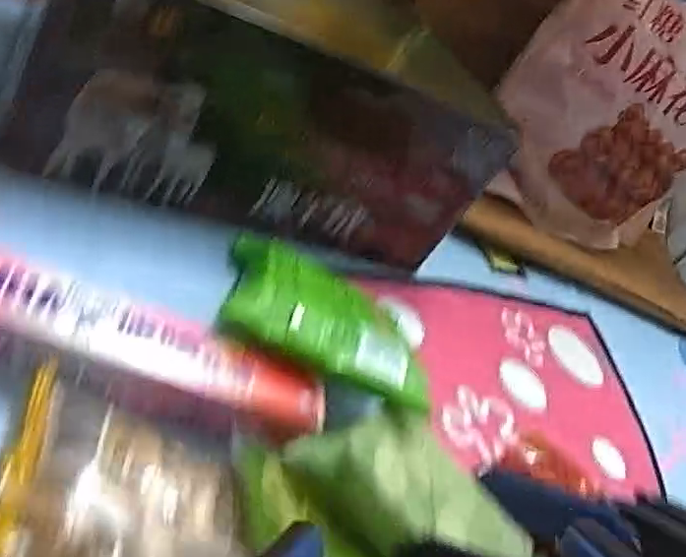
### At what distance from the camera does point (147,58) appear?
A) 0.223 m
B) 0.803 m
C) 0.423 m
A) 0.223 m

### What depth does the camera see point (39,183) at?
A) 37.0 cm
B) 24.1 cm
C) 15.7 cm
B) 24.1 cm

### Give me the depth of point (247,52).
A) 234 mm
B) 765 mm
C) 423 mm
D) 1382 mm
A) 234 mm

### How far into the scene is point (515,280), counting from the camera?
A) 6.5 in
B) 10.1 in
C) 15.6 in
C) 15.6 in

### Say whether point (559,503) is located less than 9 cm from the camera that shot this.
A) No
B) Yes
A) No

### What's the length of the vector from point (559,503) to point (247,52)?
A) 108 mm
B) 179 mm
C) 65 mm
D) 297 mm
B) 179 mm

